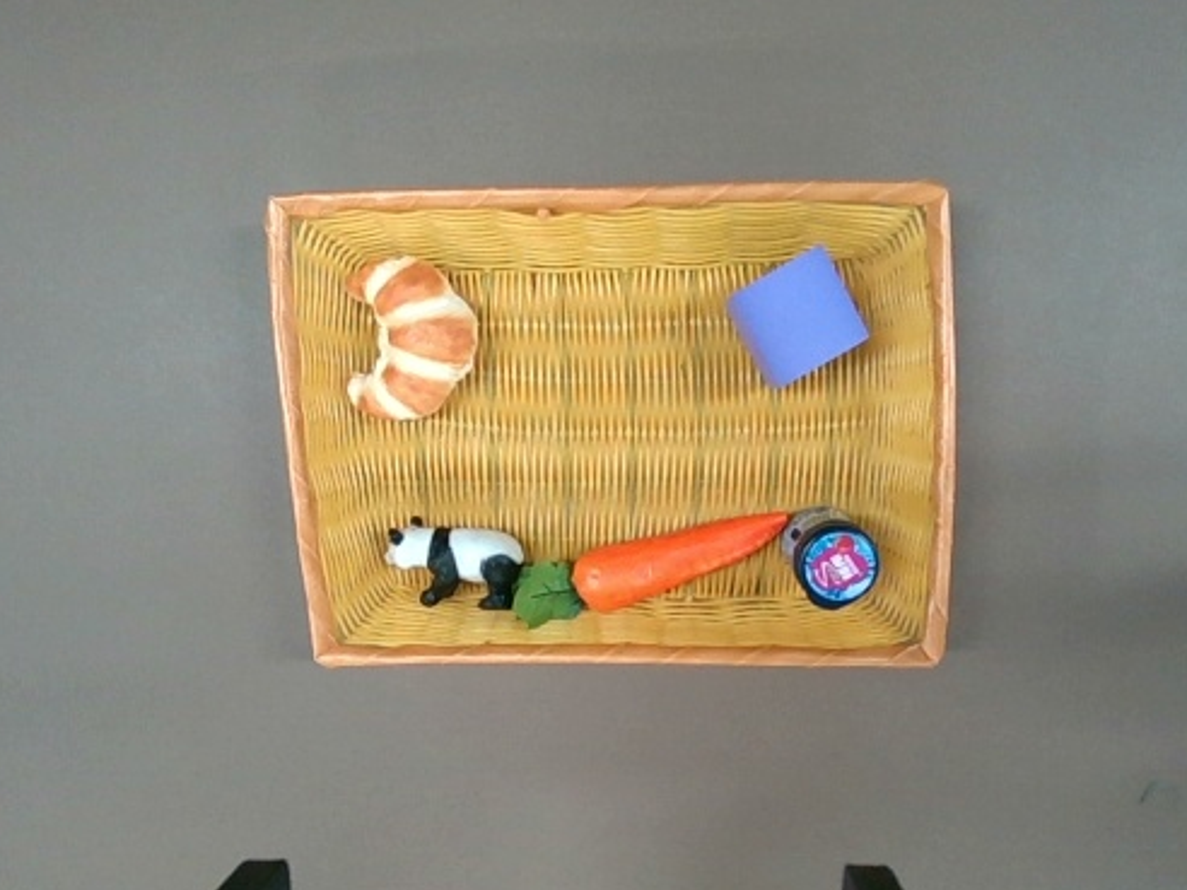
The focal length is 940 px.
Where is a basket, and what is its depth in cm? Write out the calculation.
Position in the image: (614, 413)
Edge pixels: (285, 424), (954, 424)
Apparent size = 954 - 285 = 669 px
Actual size ~ 39.8 cm
Distance = focal length * actual size / apparent size = 940 * 39.8 / 669 = 55.9 cm
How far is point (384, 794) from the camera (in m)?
0.673
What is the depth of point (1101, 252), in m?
0.587
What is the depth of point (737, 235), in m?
0.563
